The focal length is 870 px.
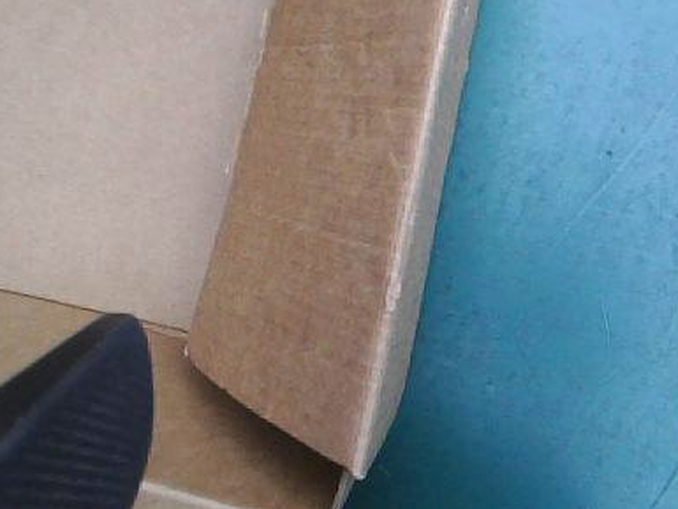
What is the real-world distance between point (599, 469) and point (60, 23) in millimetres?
253

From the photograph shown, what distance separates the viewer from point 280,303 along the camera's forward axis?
0.241m

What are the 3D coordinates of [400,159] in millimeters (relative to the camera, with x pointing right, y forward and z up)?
(14, 204, 22)

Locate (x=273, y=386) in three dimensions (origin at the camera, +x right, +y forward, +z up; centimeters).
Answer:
(-1.7, 23.5, -3.4)

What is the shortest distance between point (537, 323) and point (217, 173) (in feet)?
0.417

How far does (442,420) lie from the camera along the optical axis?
0.311m

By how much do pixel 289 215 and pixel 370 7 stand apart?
62 mm

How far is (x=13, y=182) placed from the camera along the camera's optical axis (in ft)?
1.103

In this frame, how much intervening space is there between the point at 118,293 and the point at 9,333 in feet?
0.135

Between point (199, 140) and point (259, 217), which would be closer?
point (259, 217)

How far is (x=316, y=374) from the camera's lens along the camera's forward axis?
22.1cm

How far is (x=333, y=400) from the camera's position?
213 mm

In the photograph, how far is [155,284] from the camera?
32.7 centimetres

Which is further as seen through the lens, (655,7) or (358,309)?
(655,7)

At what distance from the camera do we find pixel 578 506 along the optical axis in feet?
0.993

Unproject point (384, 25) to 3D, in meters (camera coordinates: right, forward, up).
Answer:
(0.011, 0.218, 0.058)

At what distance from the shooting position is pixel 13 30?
1.099ft

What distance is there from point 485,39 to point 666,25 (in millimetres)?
64

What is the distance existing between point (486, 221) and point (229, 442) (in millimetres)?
117

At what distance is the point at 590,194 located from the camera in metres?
0.299
